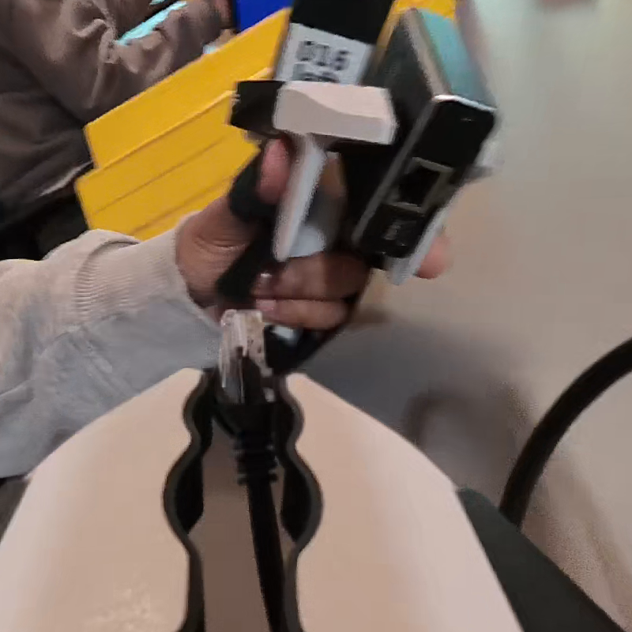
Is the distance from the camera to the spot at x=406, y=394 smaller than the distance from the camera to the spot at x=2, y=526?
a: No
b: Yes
a
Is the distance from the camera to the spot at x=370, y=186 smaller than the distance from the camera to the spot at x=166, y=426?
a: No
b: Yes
a
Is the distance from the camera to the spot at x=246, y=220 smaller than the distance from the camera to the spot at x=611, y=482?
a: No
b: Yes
a
